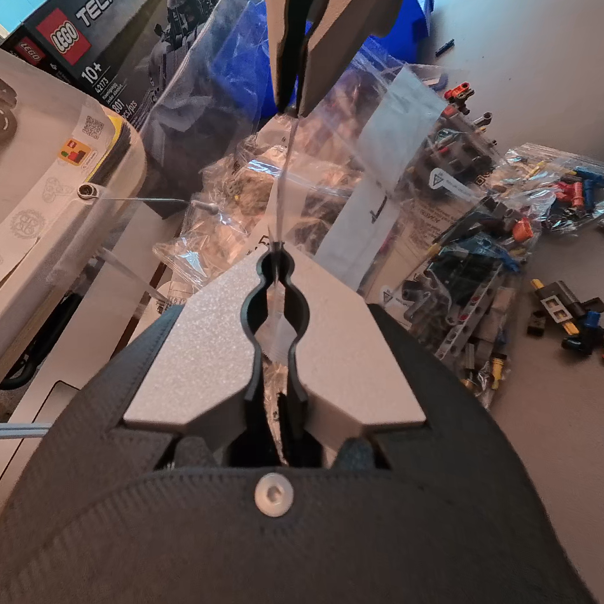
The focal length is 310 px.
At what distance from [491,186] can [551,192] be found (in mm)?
37

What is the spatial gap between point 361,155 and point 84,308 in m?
0.496

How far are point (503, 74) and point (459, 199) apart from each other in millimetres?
219

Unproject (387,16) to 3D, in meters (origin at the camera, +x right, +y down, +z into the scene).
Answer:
(0.039, -0.133, 0.138)

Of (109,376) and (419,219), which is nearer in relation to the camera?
(109,376)

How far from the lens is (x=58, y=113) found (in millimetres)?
196

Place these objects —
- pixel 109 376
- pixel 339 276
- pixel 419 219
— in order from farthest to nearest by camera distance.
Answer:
pixel 419 219
pixel 339 276
pixel 109 376

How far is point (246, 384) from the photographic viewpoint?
2.83 inches

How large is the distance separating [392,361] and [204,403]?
0.045 m

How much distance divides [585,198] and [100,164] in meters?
0.335

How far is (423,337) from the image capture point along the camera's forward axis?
0.213 metres

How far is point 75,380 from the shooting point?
0.398 m

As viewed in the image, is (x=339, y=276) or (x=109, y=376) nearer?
(x=109, y=376)

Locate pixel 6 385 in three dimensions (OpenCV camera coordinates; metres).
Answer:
(-0.956, 0.268, 0.956)

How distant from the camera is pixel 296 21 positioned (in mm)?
122

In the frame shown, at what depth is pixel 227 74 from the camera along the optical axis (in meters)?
0.440

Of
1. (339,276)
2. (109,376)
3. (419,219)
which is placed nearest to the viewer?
(109,376)

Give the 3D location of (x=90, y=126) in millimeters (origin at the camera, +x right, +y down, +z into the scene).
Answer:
(-150, -124, 200)

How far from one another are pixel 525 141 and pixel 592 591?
29.8 cm

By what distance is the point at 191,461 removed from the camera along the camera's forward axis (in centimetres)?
5.7

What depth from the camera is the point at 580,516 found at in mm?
173

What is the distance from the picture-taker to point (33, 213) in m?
0.186
